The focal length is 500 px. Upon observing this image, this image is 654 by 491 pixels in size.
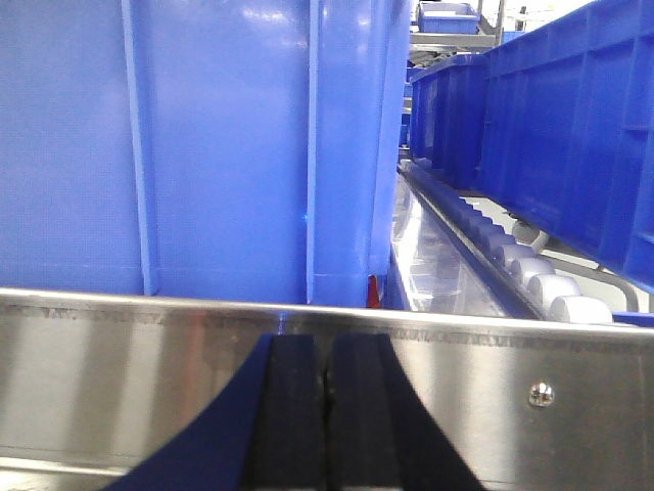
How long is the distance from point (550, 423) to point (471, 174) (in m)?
0.439

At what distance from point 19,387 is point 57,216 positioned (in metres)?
0.073

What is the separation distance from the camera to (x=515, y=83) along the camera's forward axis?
1.552 feet

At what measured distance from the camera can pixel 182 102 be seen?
0.205 meters

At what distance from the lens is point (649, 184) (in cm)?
26.4

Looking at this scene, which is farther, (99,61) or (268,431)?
(99,61)

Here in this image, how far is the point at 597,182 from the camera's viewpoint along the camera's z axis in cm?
31.2

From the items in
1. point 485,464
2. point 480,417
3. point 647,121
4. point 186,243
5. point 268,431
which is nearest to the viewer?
point 268,431

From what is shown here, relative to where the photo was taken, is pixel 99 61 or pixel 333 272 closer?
pixel 99 61

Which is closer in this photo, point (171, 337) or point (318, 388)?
point (318, 388)

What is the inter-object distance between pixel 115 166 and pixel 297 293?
0.313 ft

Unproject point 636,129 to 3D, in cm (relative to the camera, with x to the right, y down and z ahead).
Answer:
(17.3, -5.0, 27.3)

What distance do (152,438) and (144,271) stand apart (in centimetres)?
6.9

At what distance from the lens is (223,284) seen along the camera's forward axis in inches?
8.92

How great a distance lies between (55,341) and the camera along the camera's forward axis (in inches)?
7.69

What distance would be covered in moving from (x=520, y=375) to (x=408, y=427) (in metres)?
0.121

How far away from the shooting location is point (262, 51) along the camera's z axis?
0.199 meters

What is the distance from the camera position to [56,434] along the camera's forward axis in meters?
0.213

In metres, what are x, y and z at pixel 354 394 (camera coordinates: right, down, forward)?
(0.007, 0.029, 0.086)

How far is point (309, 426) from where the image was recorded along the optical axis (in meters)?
0.079

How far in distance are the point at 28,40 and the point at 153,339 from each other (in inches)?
5.15

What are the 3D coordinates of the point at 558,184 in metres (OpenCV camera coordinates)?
(0.177, -0.028, 0.367)

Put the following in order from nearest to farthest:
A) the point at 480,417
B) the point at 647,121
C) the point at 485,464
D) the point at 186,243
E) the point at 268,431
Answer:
1. the point at 268,431
2. the point at 480,417
3. the point at 485,464
4. the point at 186,243
5. the point at 647,121
